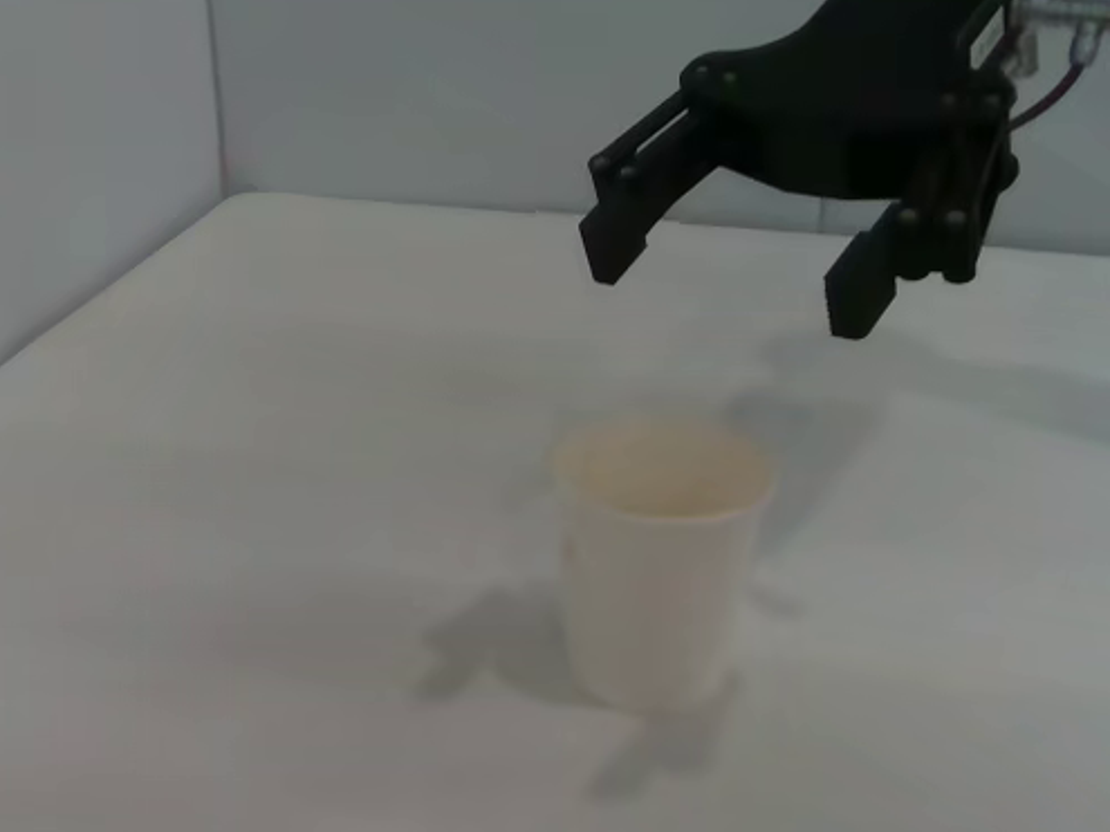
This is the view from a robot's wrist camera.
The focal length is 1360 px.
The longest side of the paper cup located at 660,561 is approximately 3.9 inches.
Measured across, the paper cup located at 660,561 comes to 2.4 inches.
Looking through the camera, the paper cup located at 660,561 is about 16.6 inches away.
